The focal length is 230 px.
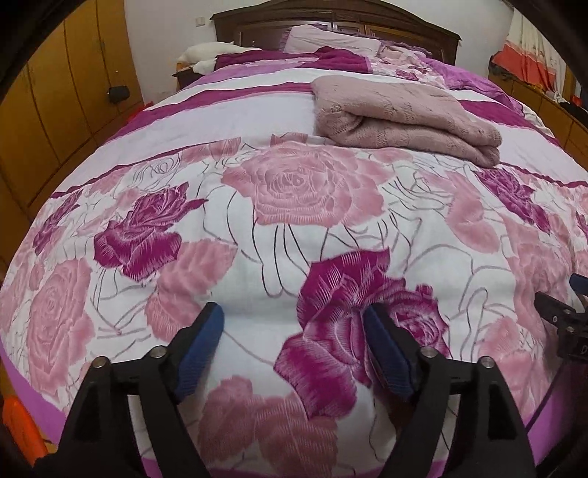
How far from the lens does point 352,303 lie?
102 mm

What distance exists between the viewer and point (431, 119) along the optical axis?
17.8cm

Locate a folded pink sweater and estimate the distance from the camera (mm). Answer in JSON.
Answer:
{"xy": [404, 117], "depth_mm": 182}

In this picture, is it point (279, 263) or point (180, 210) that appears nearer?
point (279, 263)

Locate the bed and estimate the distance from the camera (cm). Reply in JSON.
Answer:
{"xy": [257, 235], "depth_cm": 12.7}

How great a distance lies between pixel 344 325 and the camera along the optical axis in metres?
0.096

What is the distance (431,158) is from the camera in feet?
0.602

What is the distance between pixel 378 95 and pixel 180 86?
6.015ft

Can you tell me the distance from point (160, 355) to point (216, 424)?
3.9 centimetres

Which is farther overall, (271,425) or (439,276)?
(439,276)

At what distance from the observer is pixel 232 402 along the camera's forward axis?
76 mm

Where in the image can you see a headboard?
[422, 33]

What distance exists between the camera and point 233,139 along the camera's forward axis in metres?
0.209

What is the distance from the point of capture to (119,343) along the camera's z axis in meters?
0.085

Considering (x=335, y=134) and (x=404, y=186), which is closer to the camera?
(x=404, y=186)

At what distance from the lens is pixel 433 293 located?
99mm

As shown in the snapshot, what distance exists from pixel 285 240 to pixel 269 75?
70.6 cm

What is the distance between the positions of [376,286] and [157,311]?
11.2 cm

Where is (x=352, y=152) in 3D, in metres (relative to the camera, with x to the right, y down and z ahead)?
(0.052, -0.085, 0.185)

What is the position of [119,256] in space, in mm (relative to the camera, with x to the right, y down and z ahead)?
(-117, 6, 117)
